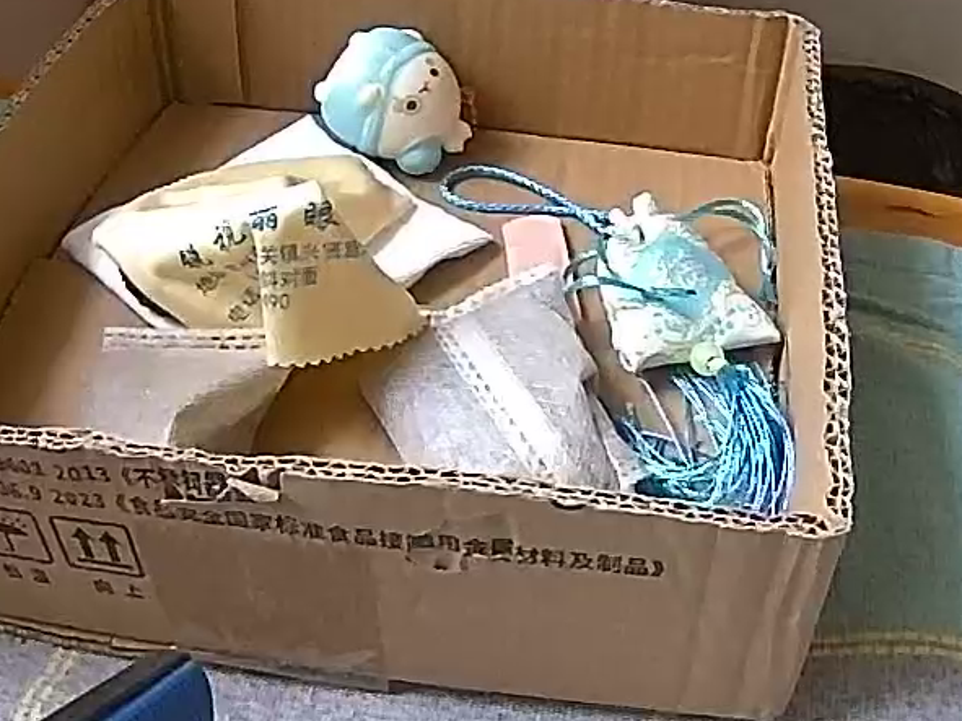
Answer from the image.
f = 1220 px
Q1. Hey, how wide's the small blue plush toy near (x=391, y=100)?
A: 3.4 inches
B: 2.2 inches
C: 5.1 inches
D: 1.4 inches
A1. B

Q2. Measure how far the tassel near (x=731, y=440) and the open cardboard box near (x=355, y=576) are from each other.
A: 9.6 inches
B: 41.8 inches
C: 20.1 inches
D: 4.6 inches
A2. D

